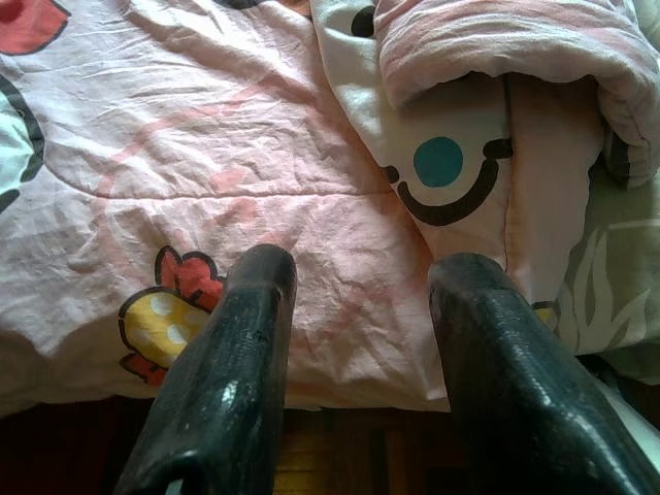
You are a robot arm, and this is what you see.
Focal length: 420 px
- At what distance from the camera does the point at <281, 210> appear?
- about 0.25 m
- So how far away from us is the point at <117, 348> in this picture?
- about 0.26 m
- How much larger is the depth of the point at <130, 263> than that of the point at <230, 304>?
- about 0.18 m
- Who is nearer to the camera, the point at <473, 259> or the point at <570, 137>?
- the point at <473, 259>
